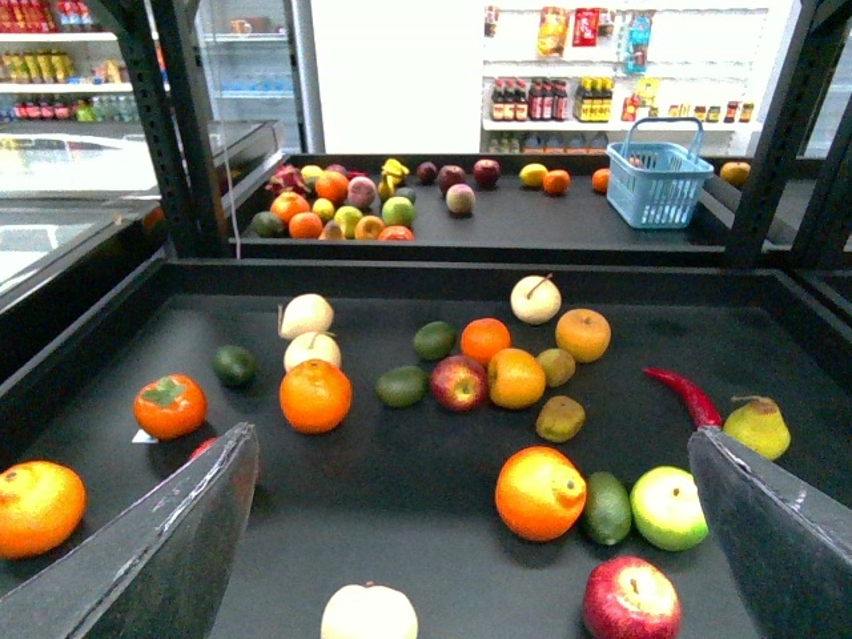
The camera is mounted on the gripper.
the cream apple near (369, 615) up/down from approach axis (gripper frame) (centimeters; use signs: + is down):
36.6
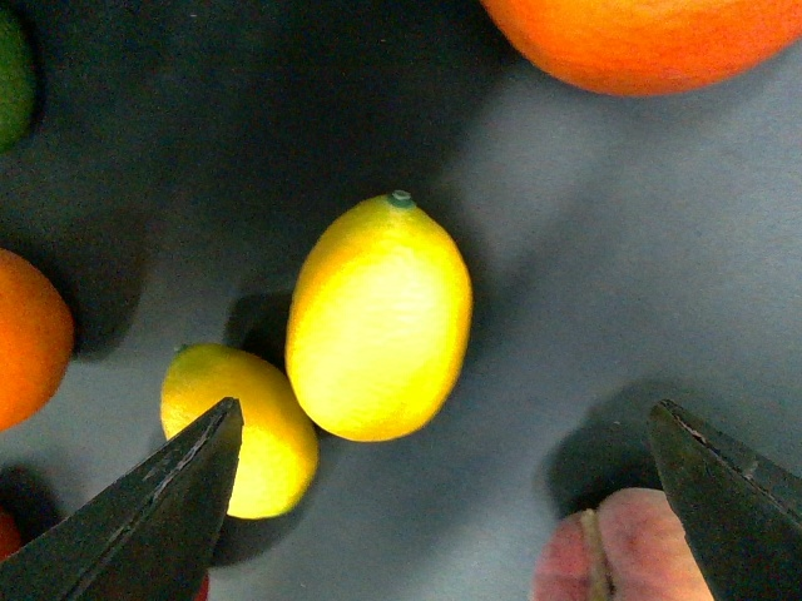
the pinkish fruit near (615, 551) up/down from approach axis (gripper frame) (centimeters; positive means down):
8.4
